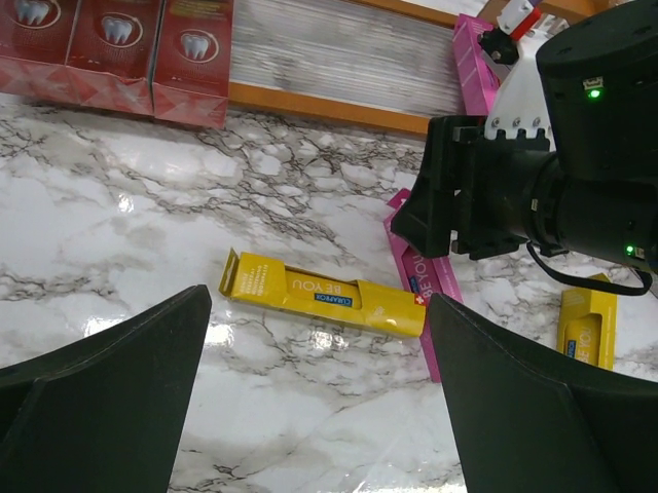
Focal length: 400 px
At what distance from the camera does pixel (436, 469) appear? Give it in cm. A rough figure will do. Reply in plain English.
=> The z-distance from the camera to pixel (436, 469) is 34 cm.
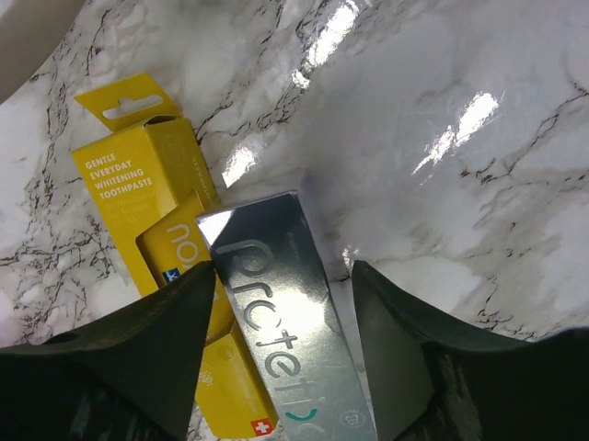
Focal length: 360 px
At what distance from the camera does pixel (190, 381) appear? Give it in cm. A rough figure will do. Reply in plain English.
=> The z-distance from the camera to pixel (190, 381) is 11 cm.
